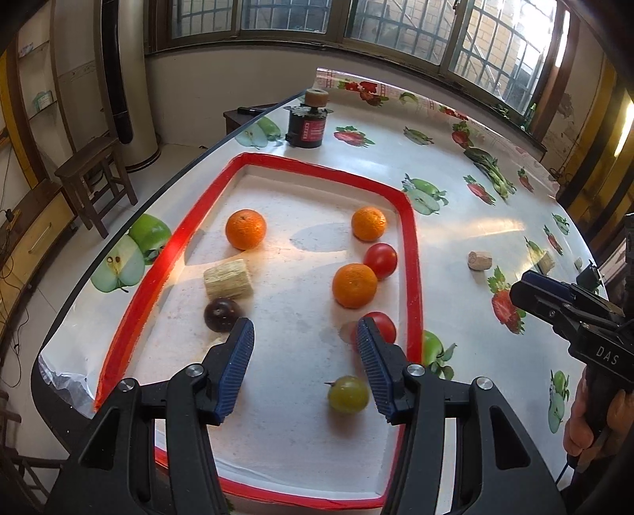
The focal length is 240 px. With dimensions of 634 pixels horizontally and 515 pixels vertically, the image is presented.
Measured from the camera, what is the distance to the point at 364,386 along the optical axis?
0.141 meters

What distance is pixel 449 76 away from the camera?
0.874 m

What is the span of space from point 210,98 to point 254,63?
41.6 centimetres

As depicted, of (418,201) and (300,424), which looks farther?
(418,201)

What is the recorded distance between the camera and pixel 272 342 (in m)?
0.171

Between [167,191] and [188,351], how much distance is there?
0.165 m

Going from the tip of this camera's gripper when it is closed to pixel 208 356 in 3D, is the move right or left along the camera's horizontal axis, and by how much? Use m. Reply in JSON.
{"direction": "left", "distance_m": 0.037}

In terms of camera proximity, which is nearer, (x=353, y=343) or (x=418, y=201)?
(x=353, y=343)

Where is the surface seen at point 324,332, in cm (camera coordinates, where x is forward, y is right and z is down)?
(18.1, 1.5, 5.5)

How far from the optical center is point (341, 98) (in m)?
0.507

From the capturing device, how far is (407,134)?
462mm

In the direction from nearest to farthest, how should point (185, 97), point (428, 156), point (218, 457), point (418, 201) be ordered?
point (218, 457) < point (418, 201) < point (428, 156) < point (185, 97)

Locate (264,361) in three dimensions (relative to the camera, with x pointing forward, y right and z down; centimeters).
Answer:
(16.1, -2.8, 7.2)

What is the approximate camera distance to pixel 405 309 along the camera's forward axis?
19.6 cm

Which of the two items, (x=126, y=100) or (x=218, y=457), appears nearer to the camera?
(x=218, y=457)

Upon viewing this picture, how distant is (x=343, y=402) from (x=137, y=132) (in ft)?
6.432

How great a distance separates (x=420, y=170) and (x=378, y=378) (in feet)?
1.250

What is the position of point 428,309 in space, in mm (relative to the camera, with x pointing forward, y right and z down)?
(207, 117, 47)

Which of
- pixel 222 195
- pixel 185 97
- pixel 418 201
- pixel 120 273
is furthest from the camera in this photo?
pixel 185 97

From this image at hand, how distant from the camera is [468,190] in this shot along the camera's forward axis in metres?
0.359

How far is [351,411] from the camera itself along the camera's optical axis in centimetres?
13.3

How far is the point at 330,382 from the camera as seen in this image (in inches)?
6.23

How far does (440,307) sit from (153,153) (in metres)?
2.068

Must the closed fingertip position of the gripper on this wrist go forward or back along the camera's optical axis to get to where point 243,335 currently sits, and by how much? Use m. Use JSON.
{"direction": "back", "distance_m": 0.028}

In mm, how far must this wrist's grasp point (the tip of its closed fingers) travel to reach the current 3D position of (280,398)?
64

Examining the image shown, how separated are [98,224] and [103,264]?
129.8 cm

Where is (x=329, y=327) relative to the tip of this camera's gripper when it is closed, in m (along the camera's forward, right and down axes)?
(0.054, 0.020, 0.018)
